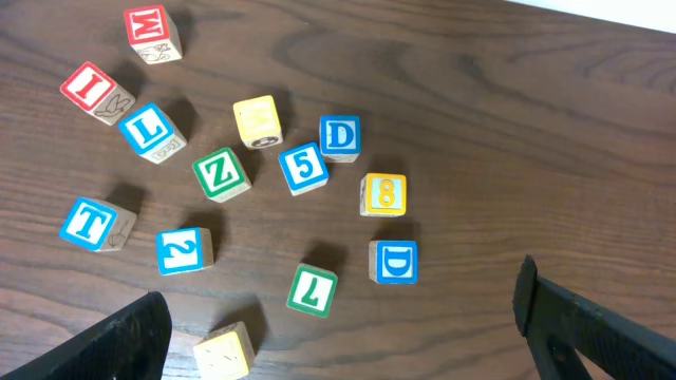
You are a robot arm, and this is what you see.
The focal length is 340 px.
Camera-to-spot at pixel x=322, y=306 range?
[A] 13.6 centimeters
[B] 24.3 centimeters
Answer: B
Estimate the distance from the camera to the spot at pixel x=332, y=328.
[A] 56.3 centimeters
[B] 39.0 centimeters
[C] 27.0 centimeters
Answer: C
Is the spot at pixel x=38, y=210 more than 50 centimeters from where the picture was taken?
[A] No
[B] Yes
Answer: A
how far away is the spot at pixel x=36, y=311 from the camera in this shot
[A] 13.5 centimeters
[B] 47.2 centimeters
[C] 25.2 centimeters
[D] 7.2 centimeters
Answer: C
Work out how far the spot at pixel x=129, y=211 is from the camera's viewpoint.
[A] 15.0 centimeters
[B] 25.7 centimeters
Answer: B
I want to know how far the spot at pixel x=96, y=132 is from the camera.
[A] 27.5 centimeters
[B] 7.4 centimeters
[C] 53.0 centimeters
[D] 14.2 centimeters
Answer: A
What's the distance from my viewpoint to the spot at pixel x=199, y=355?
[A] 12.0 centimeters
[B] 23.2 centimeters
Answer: B
